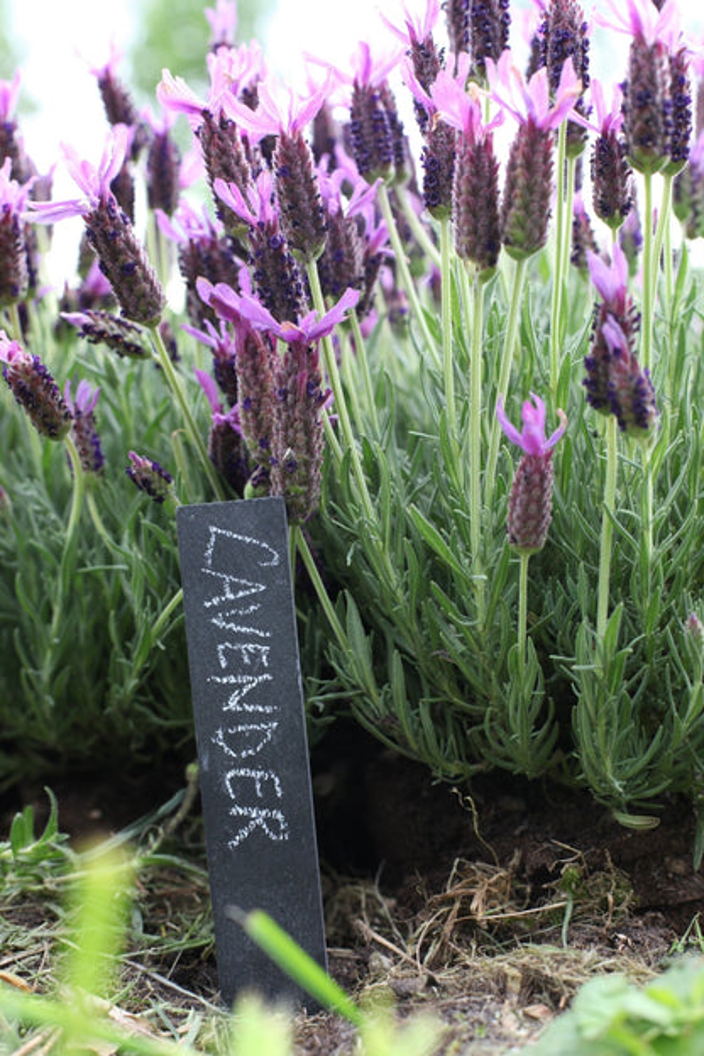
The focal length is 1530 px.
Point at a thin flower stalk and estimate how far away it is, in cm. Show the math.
Pixel: (505, 373)
Opposite edges: (486, 506), (522, 258)
Apparent size = √((522 − 486)² + (506 − 258)²) = 251 px
Actual size ≈ 6.7 cm
Depth = focal length × actual size / apparent size = 1530 × 6.7 / 251 = 40.8 cm
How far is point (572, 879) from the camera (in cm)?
45.2
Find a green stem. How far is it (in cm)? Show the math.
Pixel: (476, 442)
Opposite edges: (476, 276), (479, 625)
Apparent size = √((479 − 476)² + (625 − 276)²) = 349 px
Actual size ≈ 9.5 cm
Depth = focal length × actual size / apparent size = 1530 × 9.5 / 349 = 41.6 cm
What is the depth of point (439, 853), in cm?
49.9
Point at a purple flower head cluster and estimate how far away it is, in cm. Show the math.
Pixel: (530, 149)
Opposite edges: (525, 258), (533, 73)
Apparent size = √((533 − 525)² + (258 − 73)²) = 185 px
Actual size ≈ 4.7 cm
Depth = focal length × actual size / apparent size = 1530 × 4.7 / 185 = 38.9 cm
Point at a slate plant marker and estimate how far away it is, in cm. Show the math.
Pixel: (253, 737)
Opposite edges: (232, 503), (273, 995)
Apparent size = √((273 − 232)² + (995 − 503)²) = 494 px
Actual size ≈ 13.9 cm
Depth = focal length × actual size / apparent size = 1530 × 13.9 / 494 = 43.1 cm
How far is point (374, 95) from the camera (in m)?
0.461
